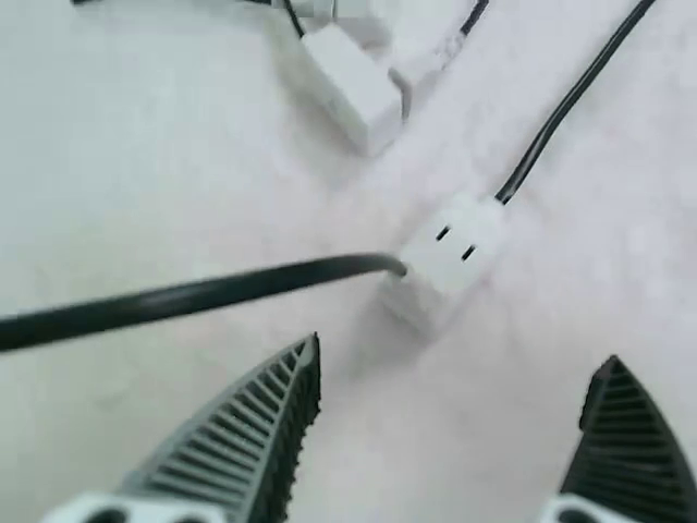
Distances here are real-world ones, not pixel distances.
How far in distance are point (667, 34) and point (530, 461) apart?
7.25 inches

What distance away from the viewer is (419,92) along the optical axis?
212mm

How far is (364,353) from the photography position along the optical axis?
0.195 meters

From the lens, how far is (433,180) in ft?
0.687

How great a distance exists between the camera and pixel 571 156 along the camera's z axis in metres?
0.201

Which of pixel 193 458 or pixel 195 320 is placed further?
pixel 195 320

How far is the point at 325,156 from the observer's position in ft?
0.730

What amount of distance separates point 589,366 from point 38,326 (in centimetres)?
17.3

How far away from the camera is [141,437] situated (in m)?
0.203

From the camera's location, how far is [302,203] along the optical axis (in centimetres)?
21.8

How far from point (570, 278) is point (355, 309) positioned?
0.274 ft

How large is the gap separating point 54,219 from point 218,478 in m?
0.209

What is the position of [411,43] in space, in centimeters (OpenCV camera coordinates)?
(2.9, -10.2, 23.0)

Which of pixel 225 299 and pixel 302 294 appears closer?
pixel 225 299

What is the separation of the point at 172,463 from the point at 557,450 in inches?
5.50

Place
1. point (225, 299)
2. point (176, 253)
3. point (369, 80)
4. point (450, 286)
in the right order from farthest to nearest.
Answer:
point (176, 253), point (369, 80), point (450, 286), point (225, 299)

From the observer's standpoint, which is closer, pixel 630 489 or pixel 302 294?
pixel 630 489

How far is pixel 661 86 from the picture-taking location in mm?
202

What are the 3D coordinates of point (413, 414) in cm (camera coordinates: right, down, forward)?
(2.4, 5.7, 18.5)

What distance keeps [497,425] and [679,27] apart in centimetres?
18.3

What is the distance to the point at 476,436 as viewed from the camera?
0.179 meters

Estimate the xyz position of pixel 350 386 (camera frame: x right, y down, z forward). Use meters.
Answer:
(0.000, 0.049, 0.192)

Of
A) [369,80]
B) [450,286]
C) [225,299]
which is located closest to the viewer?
[225,299]
